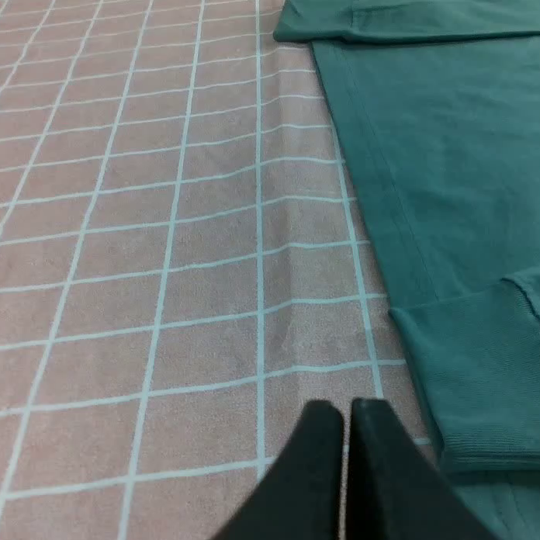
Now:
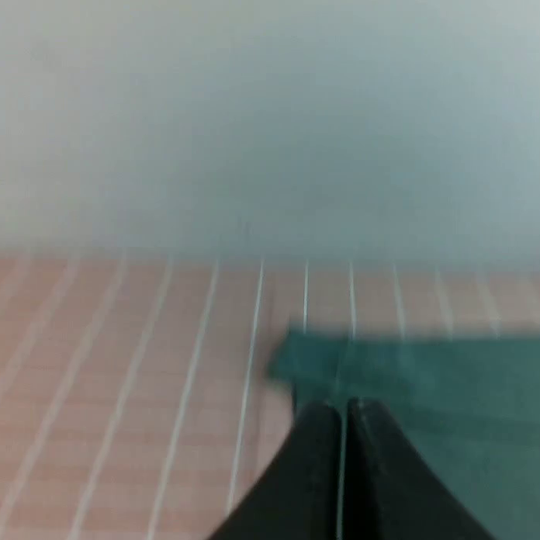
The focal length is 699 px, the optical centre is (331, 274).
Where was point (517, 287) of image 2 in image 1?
out of view
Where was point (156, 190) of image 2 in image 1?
out of view
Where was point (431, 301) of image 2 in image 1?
out of view
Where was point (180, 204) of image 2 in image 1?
out of view
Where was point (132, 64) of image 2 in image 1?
out of view
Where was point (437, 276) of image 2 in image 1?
out of view
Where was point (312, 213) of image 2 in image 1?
out of view
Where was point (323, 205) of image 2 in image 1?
out of view
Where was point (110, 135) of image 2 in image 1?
out of view
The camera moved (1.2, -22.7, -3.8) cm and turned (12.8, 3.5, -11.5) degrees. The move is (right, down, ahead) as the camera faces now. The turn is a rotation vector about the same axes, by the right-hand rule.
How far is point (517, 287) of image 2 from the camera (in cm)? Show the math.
Same point in image 1: out of view, so can't triangulate
Depth by eye ≈ 62.9 cm
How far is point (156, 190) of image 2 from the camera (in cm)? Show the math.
Same point in image 1: out of view, so can't triangulate
Depth by eye ≈ 56.8 cm
